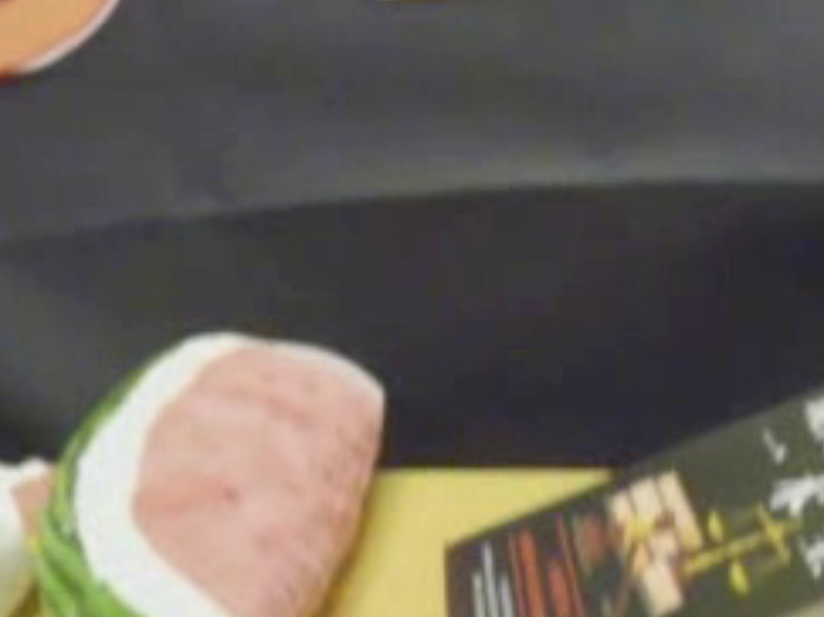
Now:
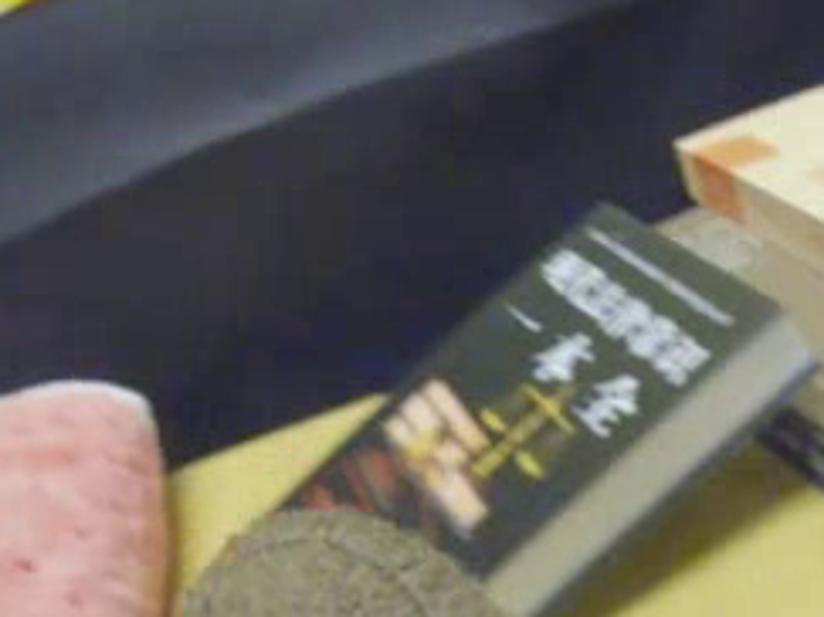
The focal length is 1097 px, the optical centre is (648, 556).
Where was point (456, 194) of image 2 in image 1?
[740, 308]
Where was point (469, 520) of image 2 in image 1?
[662, 608]
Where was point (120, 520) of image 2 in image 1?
[329, 493]
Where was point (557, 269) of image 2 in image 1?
[820, 410]
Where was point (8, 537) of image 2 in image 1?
[223, 465]
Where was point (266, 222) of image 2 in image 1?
[565, 277]
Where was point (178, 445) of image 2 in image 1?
[399, 448]
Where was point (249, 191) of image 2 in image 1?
[561, 243]
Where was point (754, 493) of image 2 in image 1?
out of view
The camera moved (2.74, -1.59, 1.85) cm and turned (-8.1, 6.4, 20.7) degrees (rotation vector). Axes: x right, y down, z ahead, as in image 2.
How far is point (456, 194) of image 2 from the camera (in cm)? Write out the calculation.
Match in image 1: (740, 308)
Lens distortion: too large to triangulate
Estimated depth ≈ 70.5 cm
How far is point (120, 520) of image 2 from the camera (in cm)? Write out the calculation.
Match in image 1: (329, 493)
Lens distortion: too large to triangulate
Estimated depth ≈ 53.8 cm
